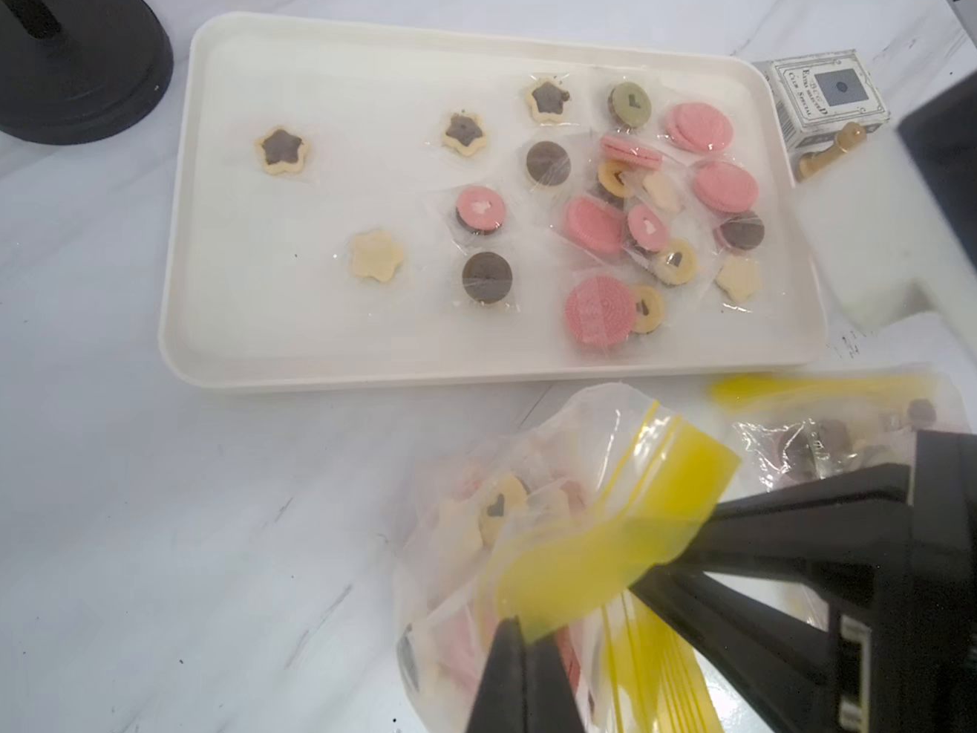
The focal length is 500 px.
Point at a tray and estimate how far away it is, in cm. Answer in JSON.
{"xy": [361, 379], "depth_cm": 27.3}
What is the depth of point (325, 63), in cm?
32.7
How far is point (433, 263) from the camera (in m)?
0.306
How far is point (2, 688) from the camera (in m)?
0.222
